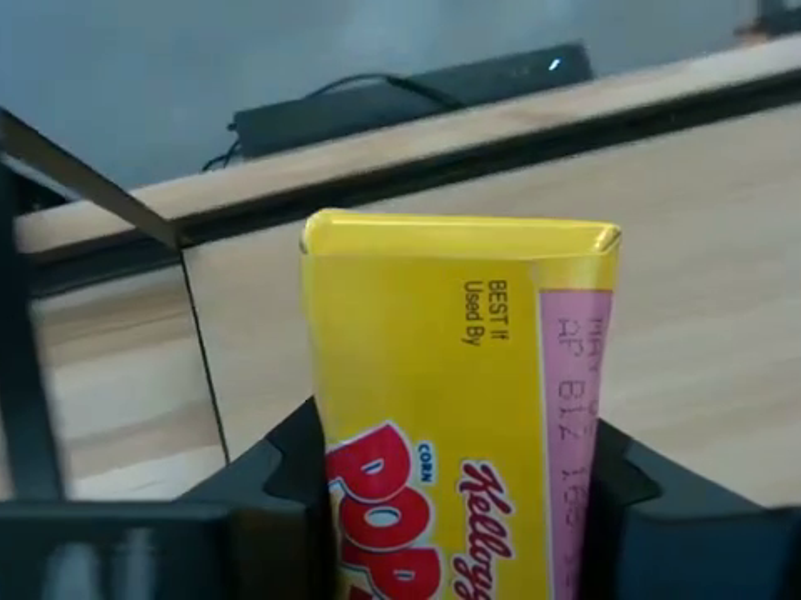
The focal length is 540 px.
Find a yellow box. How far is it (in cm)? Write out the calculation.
Pixel: (458, 302)
Edges: (317, 403), (594, 415)
Apparent span = √((594 - 317)² + (415 - 403)²) = 277 px
Physical span ≈ 3.4 cm
Distance from the camera = focal length · physical span / apparent span = 540 · 3.4 / 277 = 6.6 cm
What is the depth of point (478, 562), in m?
0.068
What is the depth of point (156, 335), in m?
0.276
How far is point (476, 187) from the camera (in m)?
0.245
